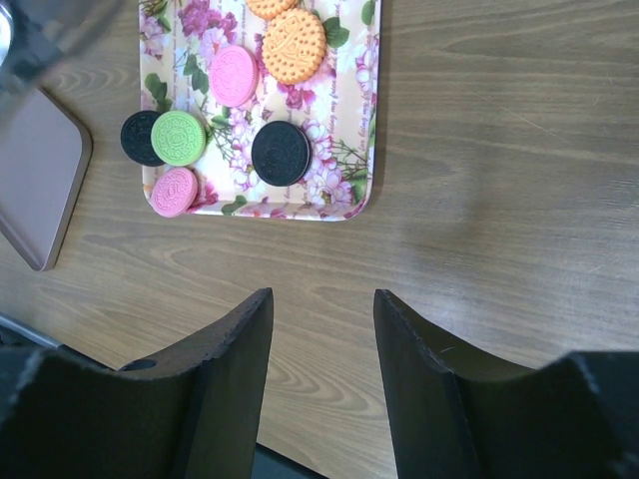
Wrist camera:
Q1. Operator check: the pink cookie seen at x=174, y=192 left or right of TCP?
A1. left

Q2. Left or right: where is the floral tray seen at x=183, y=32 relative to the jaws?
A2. left

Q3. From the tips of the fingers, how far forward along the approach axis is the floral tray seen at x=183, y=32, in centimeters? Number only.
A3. 25.9

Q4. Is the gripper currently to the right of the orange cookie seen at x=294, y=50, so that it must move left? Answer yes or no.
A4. Yes.

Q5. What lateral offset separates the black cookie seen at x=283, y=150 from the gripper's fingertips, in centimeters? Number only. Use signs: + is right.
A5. -2.8

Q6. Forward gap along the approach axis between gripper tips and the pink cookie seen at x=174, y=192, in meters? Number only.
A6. 0.156

